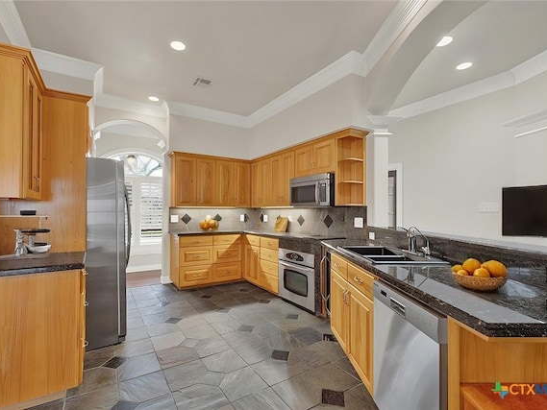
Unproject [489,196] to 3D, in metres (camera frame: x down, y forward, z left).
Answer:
(-0.12, 3.87, -3.03)

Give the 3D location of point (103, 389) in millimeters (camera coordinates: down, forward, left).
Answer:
(1326, 1901, 1224)

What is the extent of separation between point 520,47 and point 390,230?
98.1 inches

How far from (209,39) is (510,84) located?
3.96 metres

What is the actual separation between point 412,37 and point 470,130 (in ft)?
8.33

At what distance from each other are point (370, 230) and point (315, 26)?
2.25m

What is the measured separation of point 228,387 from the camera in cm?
194

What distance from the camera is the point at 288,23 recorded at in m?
2.53

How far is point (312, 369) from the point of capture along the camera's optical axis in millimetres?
2180

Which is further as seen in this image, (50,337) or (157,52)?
(157,52)

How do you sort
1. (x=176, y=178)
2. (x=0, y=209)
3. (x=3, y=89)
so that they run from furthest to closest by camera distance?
(x=176, y=178) > (x=0, y=209) > (x=3, y=89)

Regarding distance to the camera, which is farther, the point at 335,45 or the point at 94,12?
the point at 335,45

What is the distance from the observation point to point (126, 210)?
275 centimetres

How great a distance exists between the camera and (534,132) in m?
3.39

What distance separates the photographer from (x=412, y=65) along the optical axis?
269 cm

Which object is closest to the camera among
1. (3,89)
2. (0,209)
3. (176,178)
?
(3,89)

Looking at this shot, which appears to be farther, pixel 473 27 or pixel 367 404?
pixel 473 27

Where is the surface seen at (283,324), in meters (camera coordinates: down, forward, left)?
(1.34, 3.02, -0.10)

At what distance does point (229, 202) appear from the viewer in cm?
498

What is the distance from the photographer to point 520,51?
311 cm

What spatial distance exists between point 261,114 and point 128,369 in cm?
412

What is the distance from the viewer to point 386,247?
8.46 ft

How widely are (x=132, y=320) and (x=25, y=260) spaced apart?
150 centimetres
